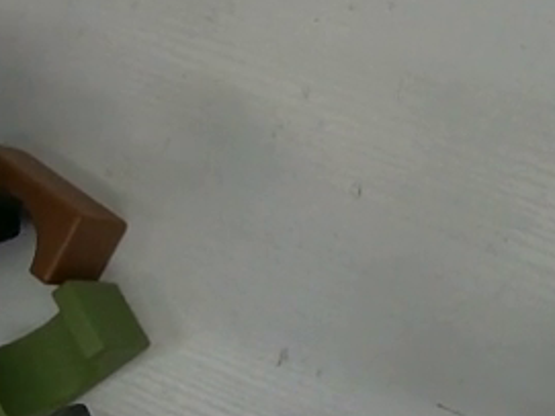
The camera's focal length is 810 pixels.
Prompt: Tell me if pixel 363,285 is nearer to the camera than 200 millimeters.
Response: No

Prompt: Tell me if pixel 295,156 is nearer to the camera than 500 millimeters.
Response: Yes

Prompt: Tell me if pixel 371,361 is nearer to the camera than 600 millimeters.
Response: Yes

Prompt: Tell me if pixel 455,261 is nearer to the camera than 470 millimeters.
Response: Yes

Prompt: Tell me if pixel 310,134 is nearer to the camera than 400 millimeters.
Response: Yes

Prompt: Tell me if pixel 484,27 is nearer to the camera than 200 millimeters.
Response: No

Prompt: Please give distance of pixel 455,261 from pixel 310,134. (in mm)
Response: About 70 millimeters

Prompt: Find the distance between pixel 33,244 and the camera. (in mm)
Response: About 332 millimeters

